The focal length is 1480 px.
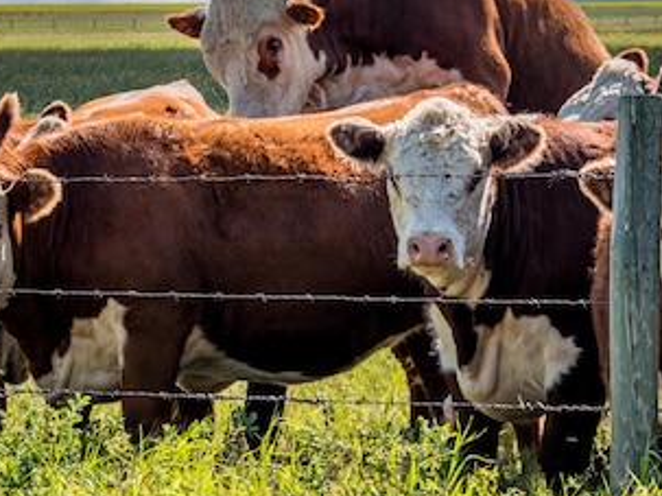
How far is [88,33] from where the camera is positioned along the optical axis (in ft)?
247

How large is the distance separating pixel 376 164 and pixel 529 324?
39.5 inches

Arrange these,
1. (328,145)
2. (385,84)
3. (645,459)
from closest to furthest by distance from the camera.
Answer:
(645,459)
(328,145)
(385,84)

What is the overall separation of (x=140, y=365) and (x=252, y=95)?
172 inches

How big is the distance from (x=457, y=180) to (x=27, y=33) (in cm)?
7239

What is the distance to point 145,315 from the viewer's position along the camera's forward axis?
22.4 ft

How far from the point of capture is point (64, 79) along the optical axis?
43952 millimetres

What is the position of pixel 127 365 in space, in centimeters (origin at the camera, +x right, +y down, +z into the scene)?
(-92, 54, 687)

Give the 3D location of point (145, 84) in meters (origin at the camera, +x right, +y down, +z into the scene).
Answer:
(-5.33, -4.72, 42.80)

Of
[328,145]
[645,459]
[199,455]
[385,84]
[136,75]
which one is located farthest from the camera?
[136,75]

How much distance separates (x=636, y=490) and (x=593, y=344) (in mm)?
1512

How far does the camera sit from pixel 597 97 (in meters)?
9.53

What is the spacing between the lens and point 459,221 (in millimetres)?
6357

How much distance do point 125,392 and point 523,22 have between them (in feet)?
19.1

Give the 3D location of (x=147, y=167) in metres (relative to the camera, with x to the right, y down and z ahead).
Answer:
(-0.87, -0.39, 7.12)

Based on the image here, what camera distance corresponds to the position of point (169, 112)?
934 centimetres

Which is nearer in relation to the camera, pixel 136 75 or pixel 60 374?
pixel 60 374

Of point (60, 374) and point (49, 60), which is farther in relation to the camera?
point (49, 60)

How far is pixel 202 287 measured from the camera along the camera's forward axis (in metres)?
7.09

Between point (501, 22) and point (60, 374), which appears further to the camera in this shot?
point (501, 22)

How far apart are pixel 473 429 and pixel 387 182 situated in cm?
133

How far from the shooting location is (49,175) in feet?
21.9

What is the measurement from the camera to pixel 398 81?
35.9 feet
